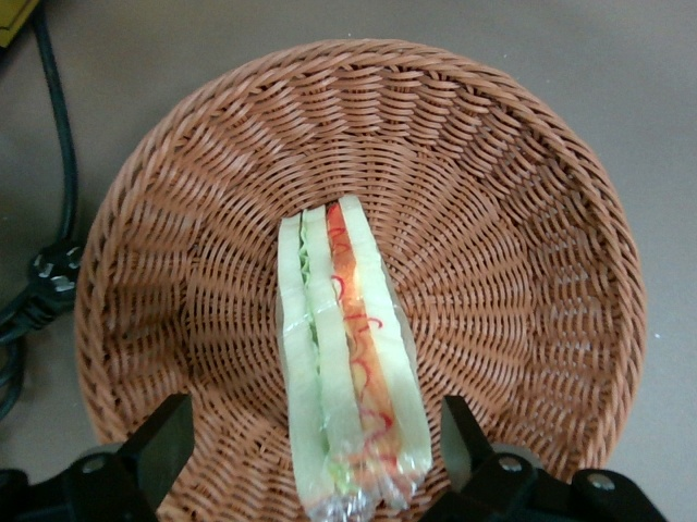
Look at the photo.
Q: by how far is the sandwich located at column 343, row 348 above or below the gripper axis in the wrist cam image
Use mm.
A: In the tool frame, the up-or-down offset from the tool line to the sandwich located at column 343, row 348 is 17 millimetres up.
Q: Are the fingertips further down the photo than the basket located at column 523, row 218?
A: Yes.
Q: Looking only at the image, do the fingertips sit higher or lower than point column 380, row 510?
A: The fingertips are higher in the image.
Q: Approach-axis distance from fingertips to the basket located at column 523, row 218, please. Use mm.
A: The forward distance from the fingertips along the approach axis to the basket located at column 523, row 218 is 104 millimetres.
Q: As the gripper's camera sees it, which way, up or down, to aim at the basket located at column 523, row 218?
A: To line up on the basket located at column 523, row 218, the camera view shows the gripper should go up.
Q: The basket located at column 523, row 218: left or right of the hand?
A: Relative to the gripper, the basket located at column 523, row 218 is on the right.
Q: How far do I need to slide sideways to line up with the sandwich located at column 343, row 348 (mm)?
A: With respect to the gripper tips, the lateral displacement of the sandwich located at column 343, row 348 is 9 millimetres to the right.
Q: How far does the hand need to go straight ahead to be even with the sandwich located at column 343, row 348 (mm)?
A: In the pointing direction, the distance still to close between the jaws and the sandwich located at column 343, row 348 is 12 millimetres.
